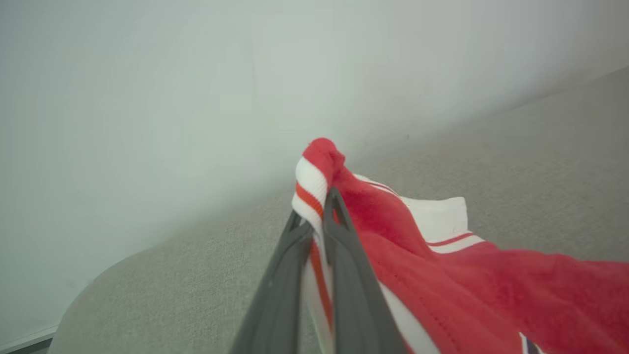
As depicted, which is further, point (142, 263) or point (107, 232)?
point (107, 232)

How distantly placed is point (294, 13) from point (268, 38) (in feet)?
0.144

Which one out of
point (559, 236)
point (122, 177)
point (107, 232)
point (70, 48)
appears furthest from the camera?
point (107, 232)

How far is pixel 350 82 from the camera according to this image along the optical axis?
0.367 meters

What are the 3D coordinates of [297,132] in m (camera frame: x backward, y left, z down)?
(-0.394, 0.028, -0.073)

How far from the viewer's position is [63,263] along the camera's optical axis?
42.4cm

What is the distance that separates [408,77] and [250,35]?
0.249m

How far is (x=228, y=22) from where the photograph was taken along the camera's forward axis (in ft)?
0.931

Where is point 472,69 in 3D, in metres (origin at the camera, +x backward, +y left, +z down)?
(-0.410, -0.275, -0.187)

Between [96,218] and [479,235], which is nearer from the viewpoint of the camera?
[479,235]

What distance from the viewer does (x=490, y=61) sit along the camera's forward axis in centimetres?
40.9

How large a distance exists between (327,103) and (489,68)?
0.304m

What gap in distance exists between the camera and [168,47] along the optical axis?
0.282 meters

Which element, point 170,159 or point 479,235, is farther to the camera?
point 170,159

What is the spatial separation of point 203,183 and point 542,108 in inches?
21.38

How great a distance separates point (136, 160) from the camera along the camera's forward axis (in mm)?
350

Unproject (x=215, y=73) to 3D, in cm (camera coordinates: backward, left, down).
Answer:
(-31.2, 12.8, -13.4)

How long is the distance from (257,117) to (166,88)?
12.2 cm

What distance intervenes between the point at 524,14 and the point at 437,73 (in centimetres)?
16.5

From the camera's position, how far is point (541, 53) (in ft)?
1.393

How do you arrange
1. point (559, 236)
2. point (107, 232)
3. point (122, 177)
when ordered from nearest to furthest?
point (559, 236)
point (122, 177)
point (107, 232)

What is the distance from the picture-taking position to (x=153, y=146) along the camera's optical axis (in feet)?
1.131

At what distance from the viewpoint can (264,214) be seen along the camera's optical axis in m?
0.286
